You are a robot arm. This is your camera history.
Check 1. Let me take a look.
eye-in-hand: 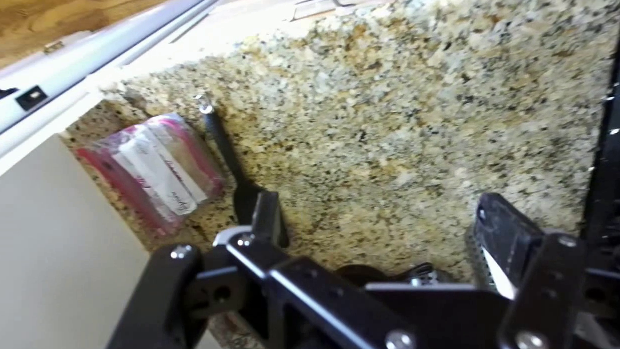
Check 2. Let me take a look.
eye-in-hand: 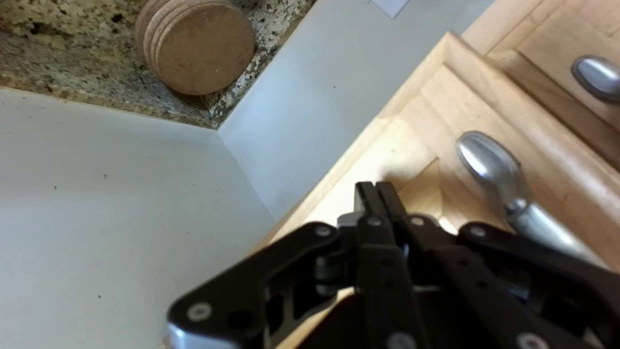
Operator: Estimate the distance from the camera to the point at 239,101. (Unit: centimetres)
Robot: 74.1
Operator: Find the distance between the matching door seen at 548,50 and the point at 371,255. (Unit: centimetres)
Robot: 15.4
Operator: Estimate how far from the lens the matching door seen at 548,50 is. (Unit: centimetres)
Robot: 18.1
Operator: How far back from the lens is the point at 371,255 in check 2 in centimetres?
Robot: 10.0
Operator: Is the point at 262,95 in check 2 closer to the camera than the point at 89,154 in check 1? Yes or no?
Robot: no
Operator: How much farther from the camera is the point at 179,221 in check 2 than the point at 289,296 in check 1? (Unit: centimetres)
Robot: 41.9
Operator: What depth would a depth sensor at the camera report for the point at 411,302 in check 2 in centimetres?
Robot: 7.9
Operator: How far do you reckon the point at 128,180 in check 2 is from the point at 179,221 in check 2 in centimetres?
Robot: 8.8
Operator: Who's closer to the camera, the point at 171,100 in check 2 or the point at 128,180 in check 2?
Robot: point at 128,180 in check 2
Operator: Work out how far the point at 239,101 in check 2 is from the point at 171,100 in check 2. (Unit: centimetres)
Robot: 12.8
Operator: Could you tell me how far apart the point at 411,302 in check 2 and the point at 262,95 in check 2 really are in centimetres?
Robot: 66.5
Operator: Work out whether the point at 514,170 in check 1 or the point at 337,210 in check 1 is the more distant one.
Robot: point at 337,210 in check 1
